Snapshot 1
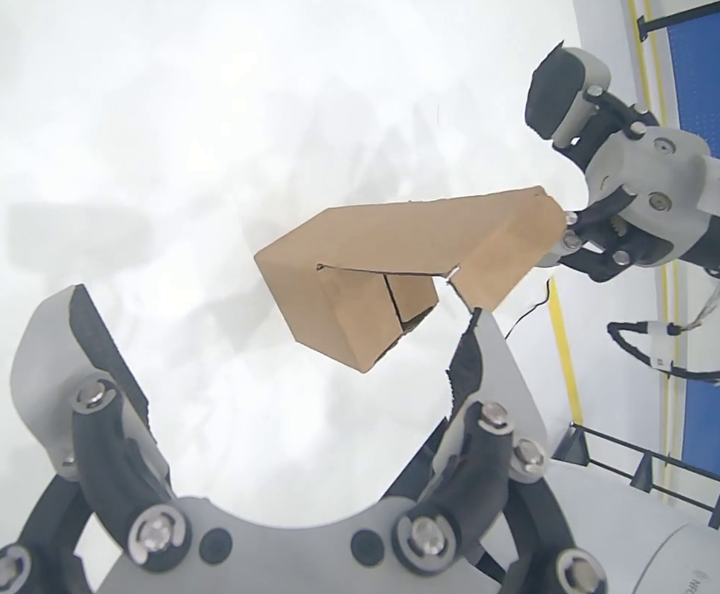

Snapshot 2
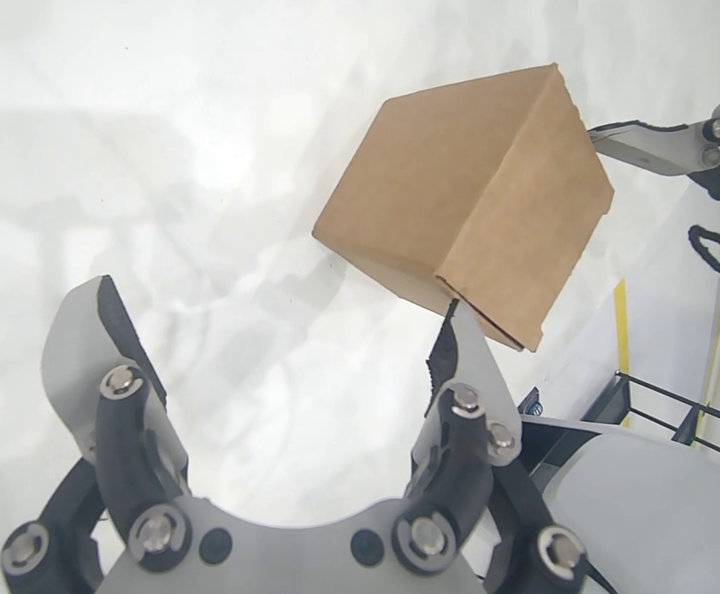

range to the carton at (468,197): 0.122 metres
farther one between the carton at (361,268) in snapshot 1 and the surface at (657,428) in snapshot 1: The surface at (657,428) in snapshot 1
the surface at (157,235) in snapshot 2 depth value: 0.132 metres
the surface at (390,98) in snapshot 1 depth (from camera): 0.313 metres
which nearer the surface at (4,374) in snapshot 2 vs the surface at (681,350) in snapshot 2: The surface at (4,374) in snapshot 2
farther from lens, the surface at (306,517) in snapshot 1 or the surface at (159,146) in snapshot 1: The surface at (306,517) in snapshot 1
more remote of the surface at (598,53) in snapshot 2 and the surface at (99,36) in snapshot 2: The surface at (598,53) in snapshot 2
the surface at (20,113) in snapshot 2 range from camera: 0.094 metres
